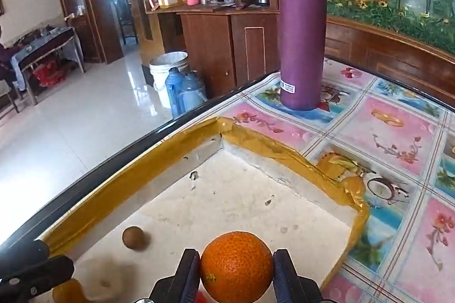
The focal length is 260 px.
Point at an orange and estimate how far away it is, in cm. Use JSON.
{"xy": [236, 269], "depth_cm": 10.1}
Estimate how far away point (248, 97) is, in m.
0.388
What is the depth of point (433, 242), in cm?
20.1
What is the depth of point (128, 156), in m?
0.316
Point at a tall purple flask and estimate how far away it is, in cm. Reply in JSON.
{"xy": [300, 36], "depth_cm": 29.2}
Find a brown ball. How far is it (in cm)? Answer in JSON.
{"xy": [132, 236], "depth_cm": 21.5}
